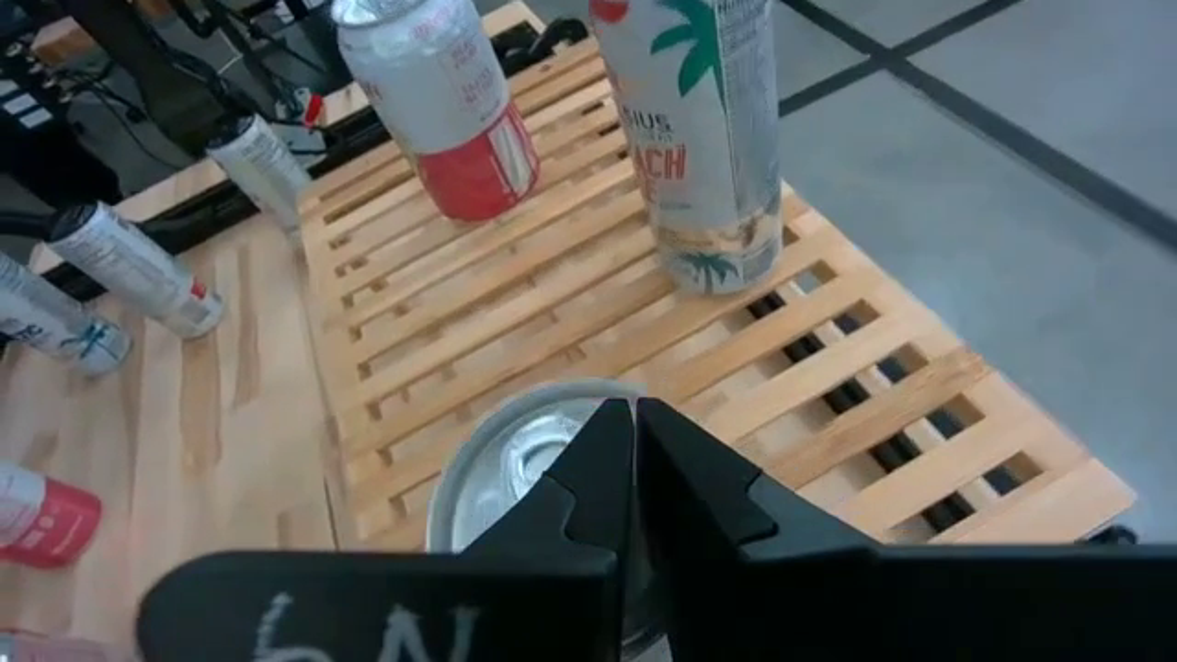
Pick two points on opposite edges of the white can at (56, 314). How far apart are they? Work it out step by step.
Physical size ≈ 5.6 cm
Opposite edges: (36, 347), (68, 296)
Size in pixels = √((68 - 36)² + (347 - 296)²) = 60 px
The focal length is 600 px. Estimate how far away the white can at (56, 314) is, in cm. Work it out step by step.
Depth = focal length · physical size / size in pixels = 600 · 5.6 / 60 = 56.0 cm
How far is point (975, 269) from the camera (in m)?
1.341
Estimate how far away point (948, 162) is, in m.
1.536
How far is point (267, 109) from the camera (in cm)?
79.4
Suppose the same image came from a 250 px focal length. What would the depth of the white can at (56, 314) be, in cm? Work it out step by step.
Depth = focal length · physical size / size in pixels = 250 · 5.6 / 60 = 23.3 cm
